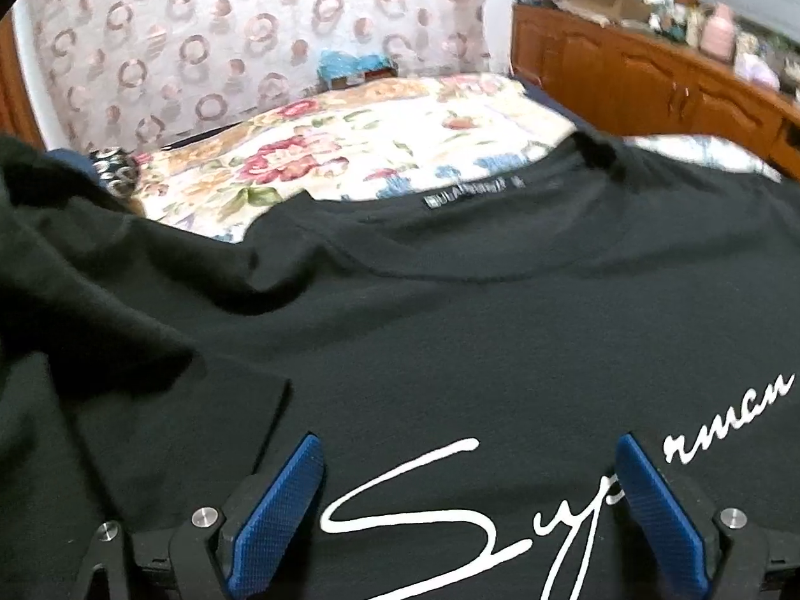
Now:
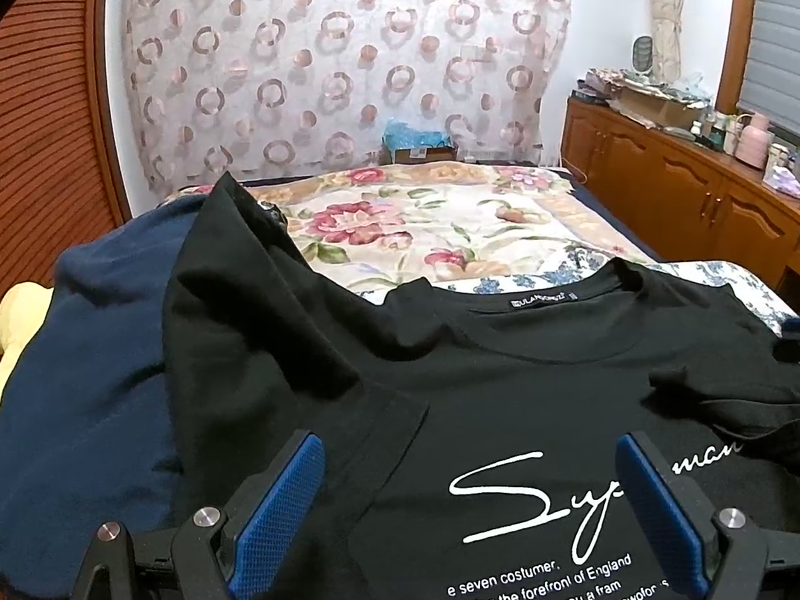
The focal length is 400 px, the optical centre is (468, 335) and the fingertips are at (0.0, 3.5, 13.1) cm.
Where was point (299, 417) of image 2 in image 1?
[87, 439]
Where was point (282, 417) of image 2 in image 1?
[48, 451]
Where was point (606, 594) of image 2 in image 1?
out of view
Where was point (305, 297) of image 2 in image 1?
[112, 254]
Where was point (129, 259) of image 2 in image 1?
out of view
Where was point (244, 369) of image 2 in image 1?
[3, 388]
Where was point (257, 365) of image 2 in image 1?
[20, 377]
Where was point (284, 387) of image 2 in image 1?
[49, 403]
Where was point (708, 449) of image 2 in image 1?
[739, 402]
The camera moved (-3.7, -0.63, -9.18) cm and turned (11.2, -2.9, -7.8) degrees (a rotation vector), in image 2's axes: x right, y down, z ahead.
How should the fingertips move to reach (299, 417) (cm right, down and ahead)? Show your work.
In image 1: (87, 439)
Lens distortion: too large to triangulate
Estimated depth ≈ 15.9 cm
Right of the camera ≈ -7.3 cm
Down from the camera ≈ 3.5 cm
Offset = (right, down, depth) - fingertips = (-7.3, 3.5, 15.9) - (0.0, 3.5, 13.1) = (-7.3, 0.0, 2.8) cm
Between the fingers? no
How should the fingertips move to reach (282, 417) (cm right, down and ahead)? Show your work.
In image 1: (48, 451)
Lens distortion: too large to triangulate
Estimated depth ≈ 14.9 cm
Right of the camera ≈ -7.6 cm
Down from the camera ≈ 3.4 cm
Offset = (right, down, depth) - fingertips = (-7.6, 3.4, 14.9) - (0.0, 3.5, 13.1) = (-7.6, -0.1, 1.8) cm
Between the fingers? no
